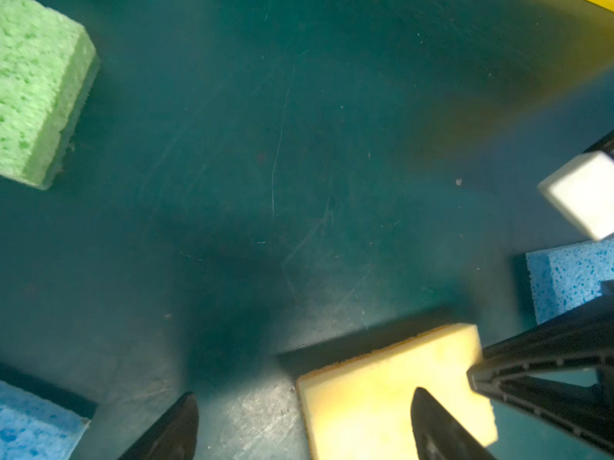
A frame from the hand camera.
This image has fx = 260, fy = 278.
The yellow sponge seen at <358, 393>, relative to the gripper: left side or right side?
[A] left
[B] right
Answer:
B
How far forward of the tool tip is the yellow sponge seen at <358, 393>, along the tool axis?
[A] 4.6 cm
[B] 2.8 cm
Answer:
B
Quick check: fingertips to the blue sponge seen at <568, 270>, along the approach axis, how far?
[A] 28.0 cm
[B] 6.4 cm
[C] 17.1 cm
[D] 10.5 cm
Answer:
D
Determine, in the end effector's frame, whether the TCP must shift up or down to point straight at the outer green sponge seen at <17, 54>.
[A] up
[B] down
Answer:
A
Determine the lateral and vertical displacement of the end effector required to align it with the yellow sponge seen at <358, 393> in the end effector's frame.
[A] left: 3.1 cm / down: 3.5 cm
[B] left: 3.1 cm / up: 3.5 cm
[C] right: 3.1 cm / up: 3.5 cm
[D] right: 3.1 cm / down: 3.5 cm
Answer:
D
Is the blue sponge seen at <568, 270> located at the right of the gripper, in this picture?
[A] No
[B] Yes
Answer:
B
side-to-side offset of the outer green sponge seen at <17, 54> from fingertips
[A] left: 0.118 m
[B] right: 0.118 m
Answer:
A
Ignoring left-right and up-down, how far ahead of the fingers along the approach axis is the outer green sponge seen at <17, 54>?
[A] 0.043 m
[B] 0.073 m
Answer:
B
